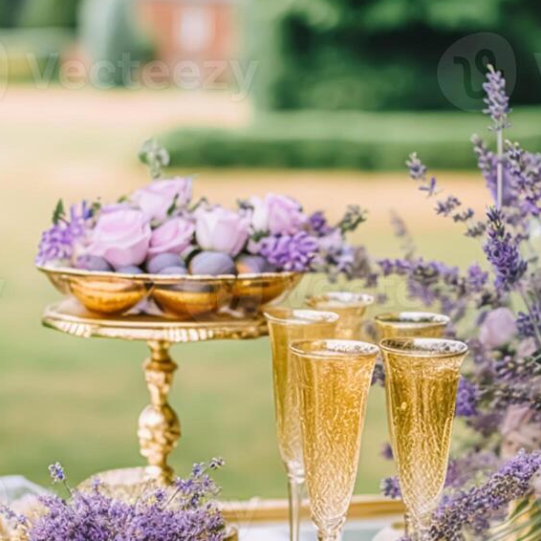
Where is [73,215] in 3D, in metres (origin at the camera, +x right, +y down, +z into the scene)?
(-0.25, -0.07, 1.55)

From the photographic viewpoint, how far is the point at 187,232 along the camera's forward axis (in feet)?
4.85

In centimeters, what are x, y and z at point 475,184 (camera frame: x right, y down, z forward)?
(103, -43, 606)

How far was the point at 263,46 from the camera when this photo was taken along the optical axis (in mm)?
6466

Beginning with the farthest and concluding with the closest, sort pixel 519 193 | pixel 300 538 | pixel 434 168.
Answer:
1. pixel 434 168
2. pixel 300 538
3. pixel 519 193

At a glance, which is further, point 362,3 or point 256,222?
point 362,3

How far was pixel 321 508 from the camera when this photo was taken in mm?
1112

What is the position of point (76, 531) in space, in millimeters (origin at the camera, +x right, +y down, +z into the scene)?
(-178, 241, 1112)

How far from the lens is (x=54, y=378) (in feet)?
17.1

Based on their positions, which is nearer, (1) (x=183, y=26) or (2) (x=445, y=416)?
(2) (x=445, y=416)

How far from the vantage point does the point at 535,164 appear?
1351mm

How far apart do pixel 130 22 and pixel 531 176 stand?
4.99m

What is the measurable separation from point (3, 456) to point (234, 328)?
3.35m

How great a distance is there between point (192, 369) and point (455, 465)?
12.9ft

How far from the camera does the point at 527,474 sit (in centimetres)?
120

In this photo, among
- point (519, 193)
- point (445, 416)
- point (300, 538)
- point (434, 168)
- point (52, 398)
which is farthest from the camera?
point (434, 168)

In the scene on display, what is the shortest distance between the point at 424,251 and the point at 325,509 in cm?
464

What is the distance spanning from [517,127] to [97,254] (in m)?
4.74

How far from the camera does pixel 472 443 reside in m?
1.52

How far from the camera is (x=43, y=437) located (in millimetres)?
4749

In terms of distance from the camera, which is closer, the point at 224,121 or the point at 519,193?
the point at 519,193

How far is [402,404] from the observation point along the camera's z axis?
1.10 meters

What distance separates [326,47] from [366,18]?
262 millimetres
